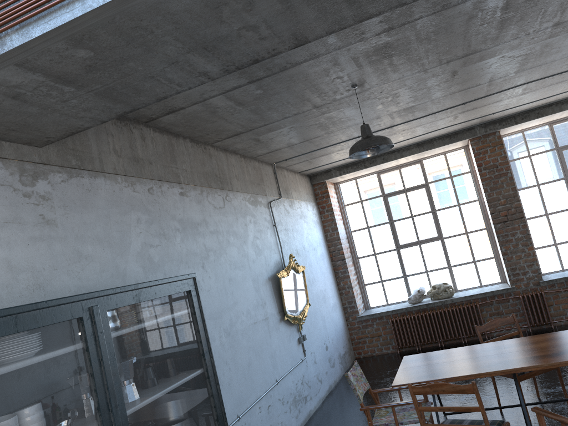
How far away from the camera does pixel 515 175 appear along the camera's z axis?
32.3 feet

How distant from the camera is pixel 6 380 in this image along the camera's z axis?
7.41 feet

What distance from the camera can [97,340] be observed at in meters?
2.80

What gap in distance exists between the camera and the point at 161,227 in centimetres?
475

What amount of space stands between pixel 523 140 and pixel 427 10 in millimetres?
6887

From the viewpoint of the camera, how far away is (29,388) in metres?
2.35

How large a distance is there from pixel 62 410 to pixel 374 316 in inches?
315

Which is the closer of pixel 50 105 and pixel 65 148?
pixel 50 105

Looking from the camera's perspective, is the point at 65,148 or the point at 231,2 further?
the point at 65,148

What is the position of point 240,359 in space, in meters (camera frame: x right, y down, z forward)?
(-0.49, 1.65, 5.55)

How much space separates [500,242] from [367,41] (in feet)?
20.6

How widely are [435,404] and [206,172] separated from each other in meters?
3.55

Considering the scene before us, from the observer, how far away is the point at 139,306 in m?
3.26

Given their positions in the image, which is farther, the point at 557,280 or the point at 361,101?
the point at 557,280

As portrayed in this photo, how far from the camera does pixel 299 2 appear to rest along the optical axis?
7.96 feet

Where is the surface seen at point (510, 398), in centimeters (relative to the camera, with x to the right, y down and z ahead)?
(273, 224, 594)

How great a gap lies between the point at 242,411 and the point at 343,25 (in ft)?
13.6

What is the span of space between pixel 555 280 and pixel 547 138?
2.82 m

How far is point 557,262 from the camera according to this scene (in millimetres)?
9555

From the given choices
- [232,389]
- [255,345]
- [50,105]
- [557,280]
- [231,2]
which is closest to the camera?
[231,2]

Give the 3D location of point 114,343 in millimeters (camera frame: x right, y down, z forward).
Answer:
(-1020, 786, 2961)

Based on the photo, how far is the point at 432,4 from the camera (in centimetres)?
386

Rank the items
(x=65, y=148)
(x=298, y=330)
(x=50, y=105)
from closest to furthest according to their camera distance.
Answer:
1. (x=50, y=105)
2. (x=65, y=148)
3. (x=298, y=330)
